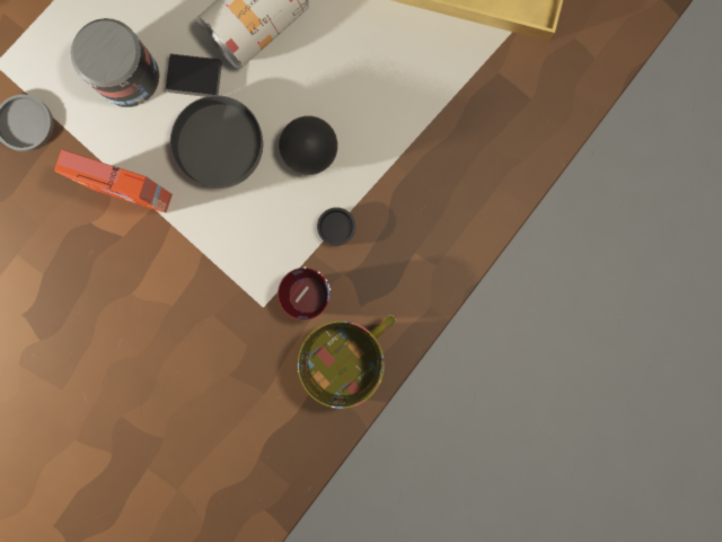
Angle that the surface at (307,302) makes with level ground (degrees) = 0
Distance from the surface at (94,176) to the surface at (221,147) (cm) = 18.6
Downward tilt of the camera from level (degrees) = 87
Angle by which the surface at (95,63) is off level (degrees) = 0
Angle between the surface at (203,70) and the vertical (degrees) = 90
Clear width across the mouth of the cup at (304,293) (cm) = 5.6
